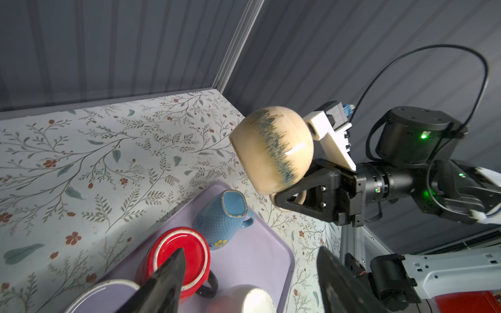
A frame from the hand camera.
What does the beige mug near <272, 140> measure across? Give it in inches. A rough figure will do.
3 inches
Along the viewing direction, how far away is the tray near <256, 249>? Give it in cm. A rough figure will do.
39 centimeters
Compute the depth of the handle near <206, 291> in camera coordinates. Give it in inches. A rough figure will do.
11 inches
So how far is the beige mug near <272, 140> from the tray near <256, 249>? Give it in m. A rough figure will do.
0.29 meters
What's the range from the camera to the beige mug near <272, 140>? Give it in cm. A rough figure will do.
18 centimeters
